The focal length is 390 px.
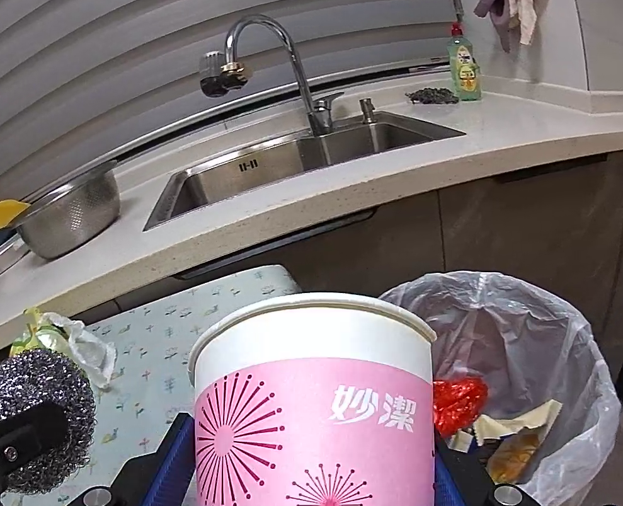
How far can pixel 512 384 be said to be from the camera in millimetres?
385

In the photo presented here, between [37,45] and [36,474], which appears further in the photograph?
[37,45]

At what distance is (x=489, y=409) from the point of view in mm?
418

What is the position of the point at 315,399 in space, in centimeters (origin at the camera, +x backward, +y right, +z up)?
(-8.2, 0.1, -3.2)

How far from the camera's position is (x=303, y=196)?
1.700ft

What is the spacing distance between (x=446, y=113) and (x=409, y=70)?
34.8 cm

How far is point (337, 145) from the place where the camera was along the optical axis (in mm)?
947

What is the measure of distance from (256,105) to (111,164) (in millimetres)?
465

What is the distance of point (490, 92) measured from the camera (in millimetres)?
1025

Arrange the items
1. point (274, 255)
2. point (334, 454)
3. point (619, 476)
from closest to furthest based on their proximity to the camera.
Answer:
point (334, 454), point (274, 255), point (619, 476)

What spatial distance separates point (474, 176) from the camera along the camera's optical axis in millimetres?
549

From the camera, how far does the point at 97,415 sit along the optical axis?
335mm

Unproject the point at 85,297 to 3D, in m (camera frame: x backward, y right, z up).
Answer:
(-0.495, -0.326, -0.053)

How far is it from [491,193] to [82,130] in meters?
1.020

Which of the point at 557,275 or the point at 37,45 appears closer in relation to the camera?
the point at 557,275

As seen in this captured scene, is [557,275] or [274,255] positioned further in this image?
[557,275]

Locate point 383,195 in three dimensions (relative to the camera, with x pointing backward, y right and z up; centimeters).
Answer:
(-53.2, 9.8, 8.2)

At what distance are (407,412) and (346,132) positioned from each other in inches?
36.14

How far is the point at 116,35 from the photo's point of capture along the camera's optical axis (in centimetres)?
84.8

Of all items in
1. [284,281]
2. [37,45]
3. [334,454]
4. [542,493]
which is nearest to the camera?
[334,454]

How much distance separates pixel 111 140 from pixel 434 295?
0.972m

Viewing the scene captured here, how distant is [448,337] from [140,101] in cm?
96.9

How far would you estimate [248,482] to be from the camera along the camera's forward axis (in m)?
0.073
